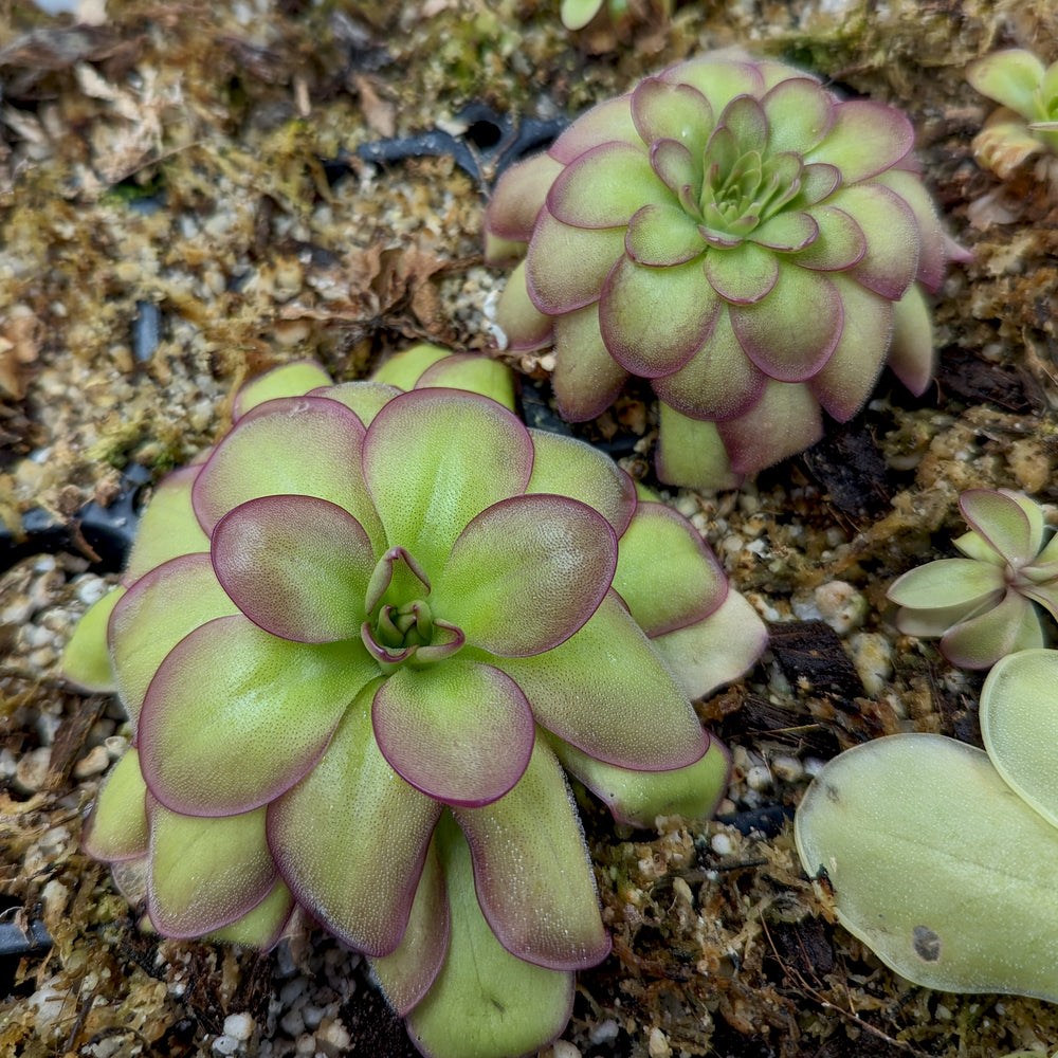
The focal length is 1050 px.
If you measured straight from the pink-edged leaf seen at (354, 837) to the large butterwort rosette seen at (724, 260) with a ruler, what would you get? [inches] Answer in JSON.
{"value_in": 4.1}
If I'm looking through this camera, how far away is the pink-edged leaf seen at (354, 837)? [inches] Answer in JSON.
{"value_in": 5.3}
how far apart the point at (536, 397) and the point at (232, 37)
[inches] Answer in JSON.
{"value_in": 4.3}
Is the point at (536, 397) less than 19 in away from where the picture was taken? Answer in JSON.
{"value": true}
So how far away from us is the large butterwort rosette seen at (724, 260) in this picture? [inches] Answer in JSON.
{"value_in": 6.6}
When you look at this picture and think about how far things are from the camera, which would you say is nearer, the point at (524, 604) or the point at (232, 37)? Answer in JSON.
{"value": "point at (524, 604)"}
